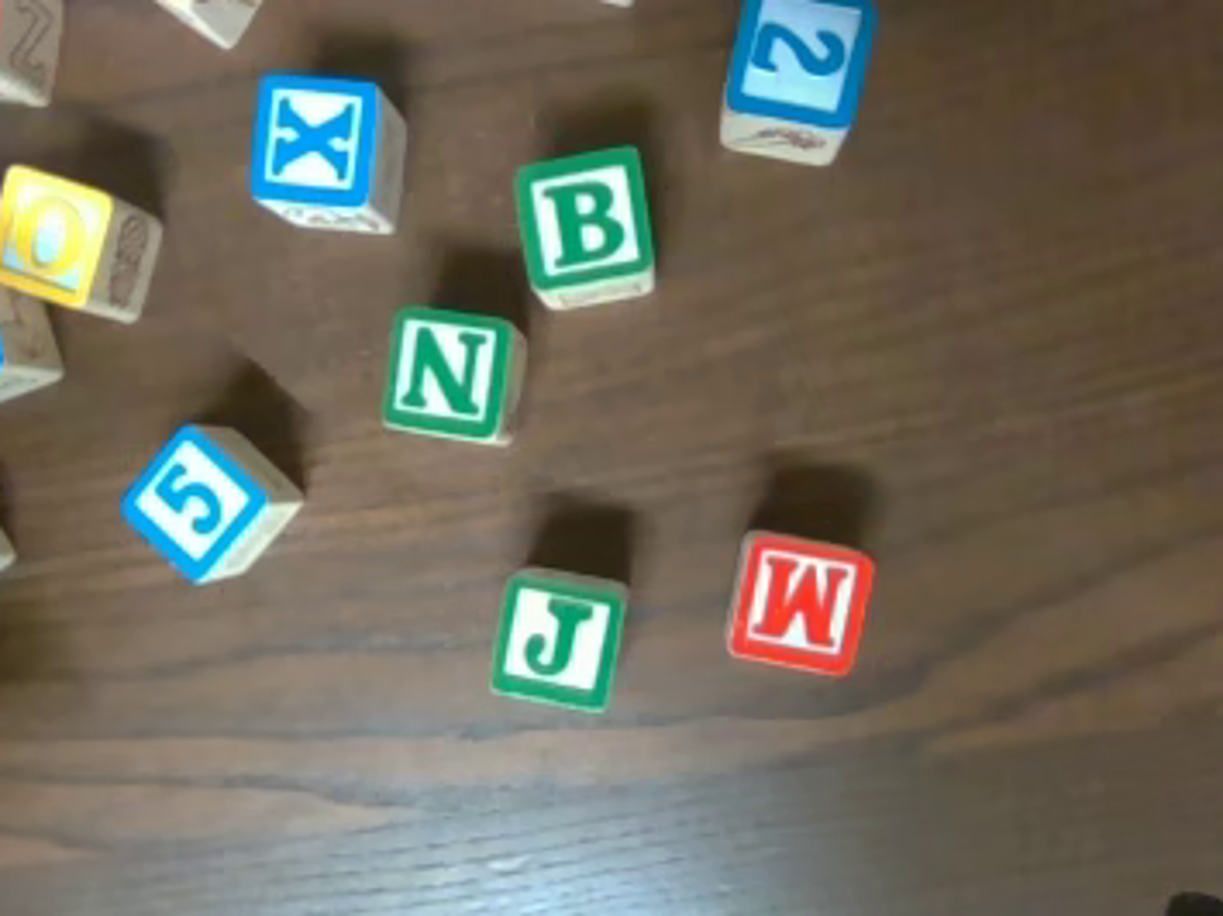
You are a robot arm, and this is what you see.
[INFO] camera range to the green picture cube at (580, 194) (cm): 26.6
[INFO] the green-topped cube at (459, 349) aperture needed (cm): 3.2
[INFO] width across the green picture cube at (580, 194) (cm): 3.0
